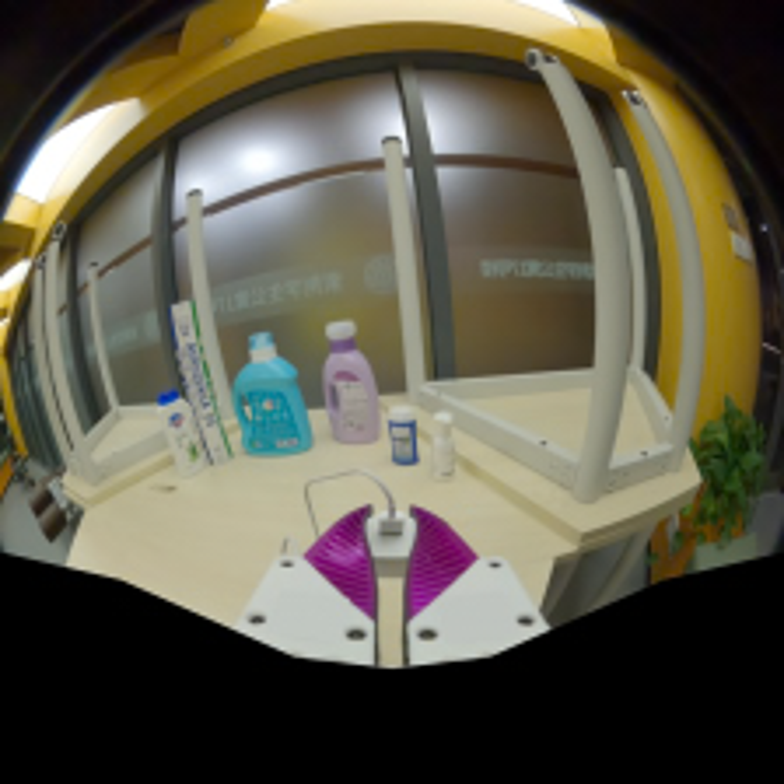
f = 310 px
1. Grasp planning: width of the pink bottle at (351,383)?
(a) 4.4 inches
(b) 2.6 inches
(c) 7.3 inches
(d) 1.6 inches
a
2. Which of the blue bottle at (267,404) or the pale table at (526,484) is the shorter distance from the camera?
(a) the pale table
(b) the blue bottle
a
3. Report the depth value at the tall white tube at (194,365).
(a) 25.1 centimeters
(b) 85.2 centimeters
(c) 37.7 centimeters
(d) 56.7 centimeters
d
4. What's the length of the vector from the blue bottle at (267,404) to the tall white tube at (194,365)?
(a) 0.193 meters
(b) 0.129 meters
a
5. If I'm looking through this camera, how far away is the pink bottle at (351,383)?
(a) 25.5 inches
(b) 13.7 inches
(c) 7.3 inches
a
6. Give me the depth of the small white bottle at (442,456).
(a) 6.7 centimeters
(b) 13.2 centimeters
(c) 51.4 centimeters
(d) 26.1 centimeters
c
